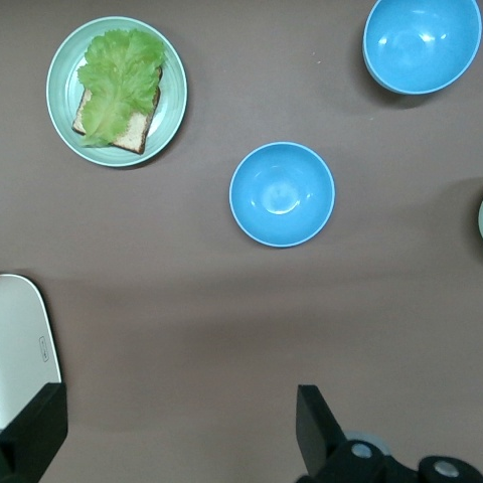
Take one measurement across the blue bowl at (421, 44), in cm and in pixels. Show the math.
Actual size ~ 13.3 cm
Edges: (362, 47), (478, 47)
Apparent size = 478 - 362 = 116 px
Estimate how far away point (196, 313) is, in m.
0.584
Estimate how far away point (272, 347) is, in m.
0.579
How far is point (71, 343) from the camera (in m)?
0.610
